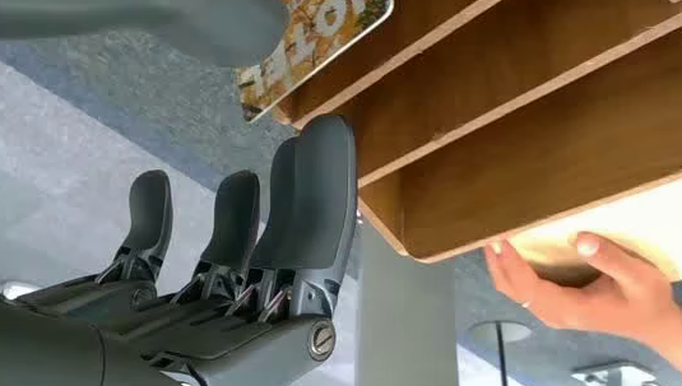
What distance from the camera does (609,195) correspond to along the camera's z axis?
13.4cm

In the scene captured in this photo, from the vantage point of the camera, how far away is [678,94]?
5.39 inches

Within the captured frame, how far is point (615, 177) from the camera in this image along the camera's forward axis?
13.6 cm

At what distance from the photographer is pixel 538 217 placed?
0.471 feet

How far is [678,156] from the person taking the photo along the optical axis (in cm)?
12.9
